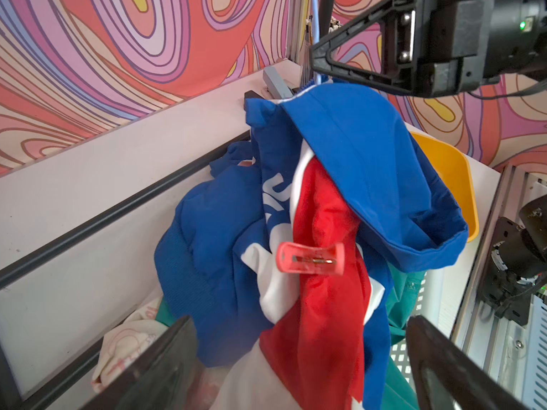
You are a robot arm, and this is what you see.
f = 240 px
How long is the red clothespin in actual size, in centimetres? Roughly is fine. 4 cm.
Report the depth value at the red clothespin. Report lengths in centimetres. Roughly is fine. 13 cm.
